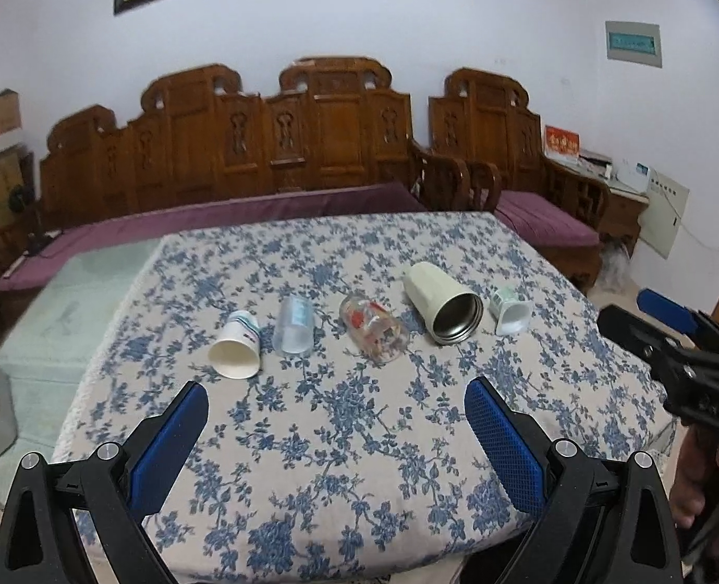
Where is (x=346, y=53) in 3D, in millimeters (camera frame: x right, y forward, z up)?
(-38, 1207, 1123)

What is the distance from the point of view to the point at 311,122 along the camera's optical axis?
1.317 meters

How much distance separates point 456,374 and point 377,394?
119 mm

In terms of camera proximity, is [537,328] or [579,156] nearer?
[537,328]

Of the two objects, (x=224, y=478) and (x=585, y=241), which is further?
(x=585, y=241)

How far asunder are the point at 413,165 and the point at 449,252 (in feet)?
2.865

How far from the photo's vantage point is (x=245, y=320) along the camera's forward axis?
43.8cm

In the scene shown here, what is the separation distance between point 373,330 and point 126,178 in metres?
1.568

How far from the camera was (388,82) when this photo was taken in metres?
1.288

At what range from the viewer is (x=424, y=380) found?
422mm

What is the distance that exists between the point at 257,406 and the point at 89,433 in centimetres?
26.1

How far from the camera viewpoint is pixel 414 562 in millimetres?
231

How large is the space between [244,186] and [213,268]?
2.866ft

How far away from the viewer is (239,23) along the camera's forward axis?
1024 mm

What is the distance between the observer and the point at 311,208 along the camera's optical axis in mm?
1219

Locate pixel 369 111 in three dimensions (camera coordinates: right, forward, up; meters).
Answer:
(0.061, 1.335, 0.846)

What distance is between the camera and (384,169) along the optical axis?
144.5cm

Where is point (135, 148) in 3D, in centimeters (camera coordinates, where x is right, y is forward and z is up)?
(-109.8, 118.5, 72.1)

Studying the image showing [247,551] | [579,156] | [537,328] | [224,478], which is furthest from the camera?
[579,156]

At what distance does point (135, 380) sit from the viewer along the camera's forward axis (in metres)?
0.384

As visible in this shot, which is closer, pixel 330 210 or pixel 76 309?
pixel 76 309

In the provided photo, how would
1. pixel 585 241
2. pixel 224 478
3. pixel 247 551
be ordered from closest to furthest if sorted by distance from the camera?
pixel 247 551 < pixel 224 478 < pixel 585 241

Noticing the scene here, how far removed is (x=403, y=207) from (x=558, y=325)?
2.808 feet
